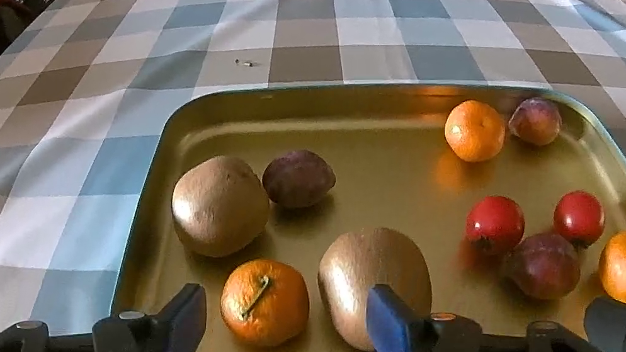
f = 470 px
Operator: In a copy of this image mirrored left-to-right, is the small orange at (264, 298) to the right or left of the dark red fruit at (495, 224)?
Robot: right
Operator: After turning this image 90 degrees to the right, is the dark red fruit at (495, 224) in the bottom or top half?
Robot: bottom
